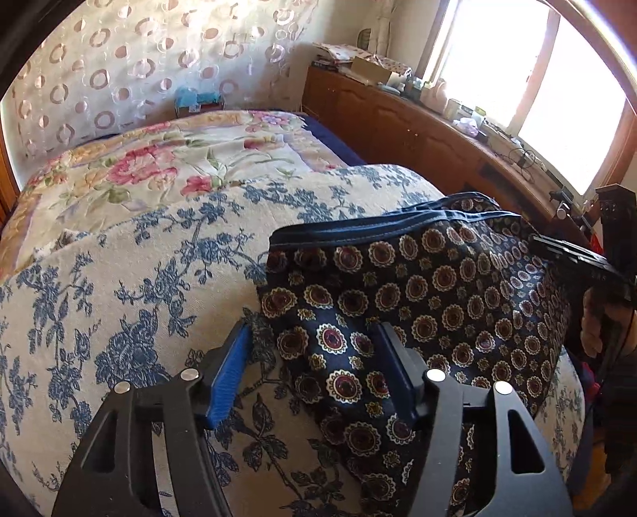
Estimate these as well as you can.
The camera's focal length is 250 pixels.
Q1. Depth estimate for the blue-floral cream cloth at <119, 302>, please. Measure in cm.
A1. 11 centimeters.

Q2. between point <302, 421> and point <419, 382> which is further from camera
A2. Point <302, 421>.

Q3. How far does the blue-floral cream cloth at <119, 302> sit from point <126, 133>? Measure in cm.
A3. 113 centimeters.

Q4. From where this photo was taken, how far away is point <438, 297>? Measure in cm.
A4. 13 centimeters.

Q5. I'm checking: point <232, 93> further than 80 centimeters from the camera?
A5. Yes.

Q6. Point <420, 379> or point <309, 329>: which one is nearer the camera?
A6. Point <420, 379>.

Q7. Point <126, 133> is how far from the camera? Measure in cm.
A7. 73 centimeters.

